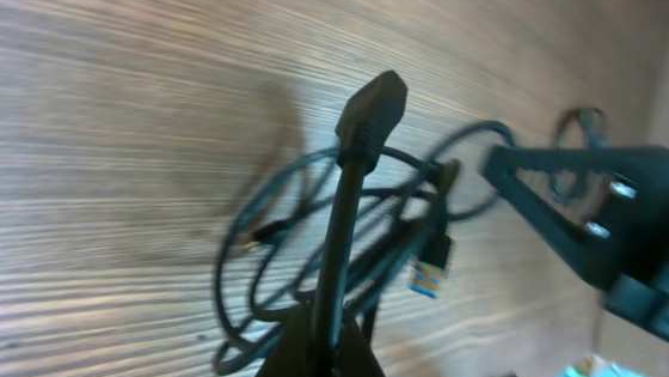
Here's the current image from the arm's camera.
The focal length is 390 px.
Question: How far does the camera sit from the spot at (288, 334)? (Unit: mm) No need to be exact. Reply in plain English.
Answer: The z-distance from the camera to the spot at (288, 334) is 76 millimeters.

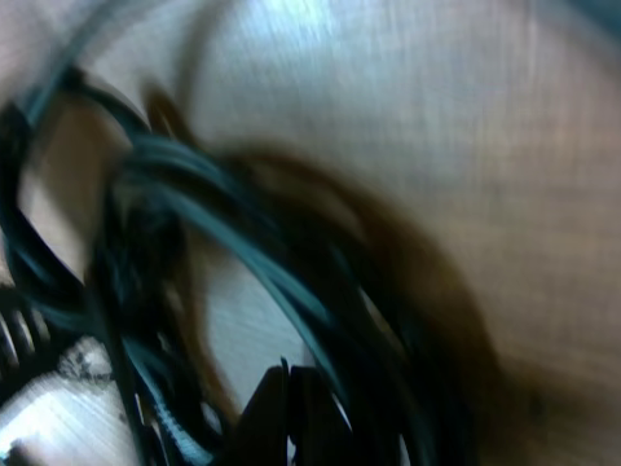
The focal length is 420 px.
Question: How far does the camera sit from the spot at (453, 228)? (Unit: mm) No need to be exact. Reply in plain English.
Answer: The z-distance from the camera to the spot at (453, 228) is 67 millimeters.

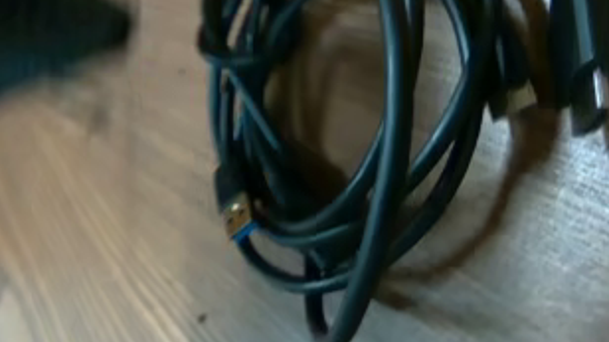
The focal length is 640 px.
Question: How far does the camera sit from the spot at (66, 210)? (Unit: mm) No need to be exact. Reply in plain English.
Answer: The z-distance from the camera to the spot at (66, 210) is 387 millimeters.

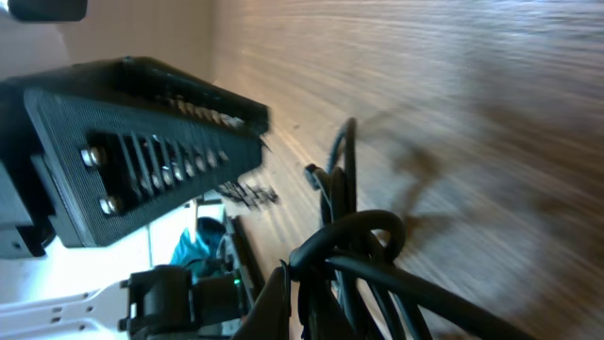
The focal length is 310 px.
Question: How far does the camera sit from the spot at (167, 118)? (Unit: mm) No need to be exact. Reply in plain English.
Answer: The z-distance from the camera to the spot at (167, 118) is 112 millimeters.

